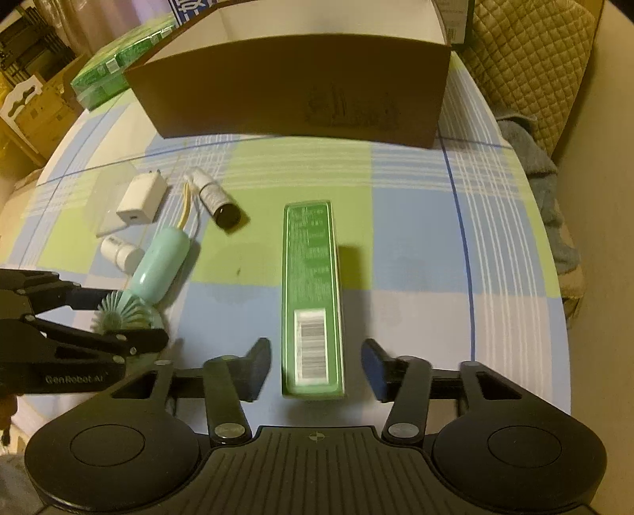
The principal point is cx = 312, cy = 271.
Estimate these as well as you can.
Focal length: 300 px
(1) where is the green package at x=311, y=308 relative to the camera? answer as x, y, z in millimeters, using x right, y down, z forward.
Solution: [-2, 15, 132]
